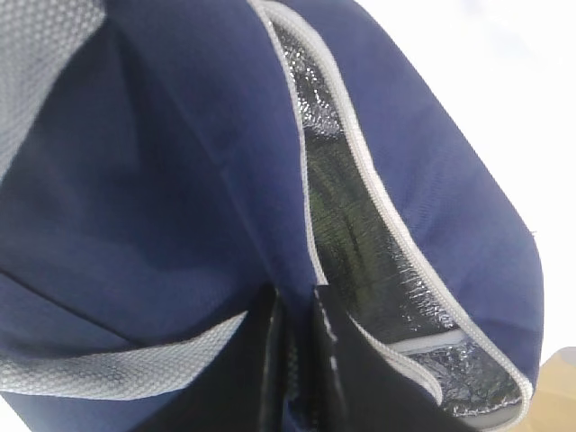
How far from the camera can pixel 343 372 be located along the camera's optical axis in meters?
0.077

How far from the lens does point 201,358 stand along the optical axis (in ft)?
0.446

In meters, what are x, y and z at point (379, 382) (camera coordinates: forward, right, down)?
(0.073, 0.015, 0.030)

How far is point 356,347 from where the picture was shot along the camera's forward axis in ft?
0.278

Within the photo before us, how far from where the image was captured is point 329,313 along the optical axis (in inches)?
3.87

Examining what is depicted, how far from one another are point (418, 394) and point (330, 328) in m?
0.025

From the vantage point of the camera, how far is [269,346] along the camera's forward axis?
3.45 inches

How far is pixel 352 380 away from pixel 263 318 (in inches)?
1.09

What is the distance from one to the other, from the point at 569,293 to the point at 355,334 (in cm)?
45.1

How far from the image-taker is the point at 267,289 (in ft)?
0.365

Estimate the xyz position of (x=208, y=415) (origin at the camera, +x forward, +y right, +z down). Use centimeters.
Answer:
(6.4, -1.1, 3.1)

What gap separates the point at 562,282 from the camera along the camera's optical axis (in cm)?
43.9

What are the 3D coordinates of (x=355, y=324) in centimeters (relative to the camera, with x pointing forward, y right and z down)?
(9.4, 1.4, 2.6)

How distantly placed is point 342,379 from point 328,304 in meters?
0.028

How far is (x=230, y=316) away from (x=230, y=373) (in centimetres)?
5.9

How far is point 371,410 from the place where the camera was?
0.213ft

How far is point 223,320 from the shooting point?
0.135 m
